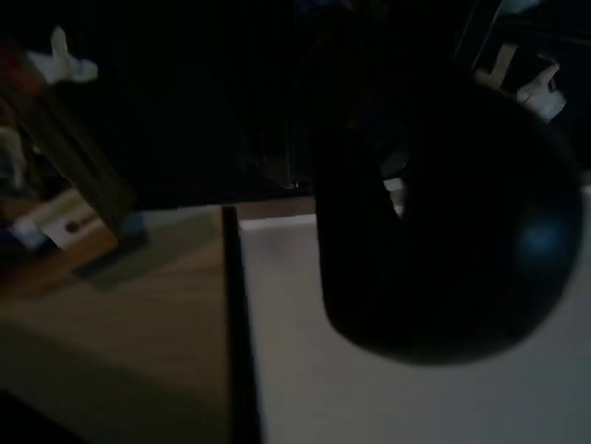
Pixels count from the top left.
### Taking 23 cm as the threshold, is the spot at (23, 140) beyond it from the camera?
yes

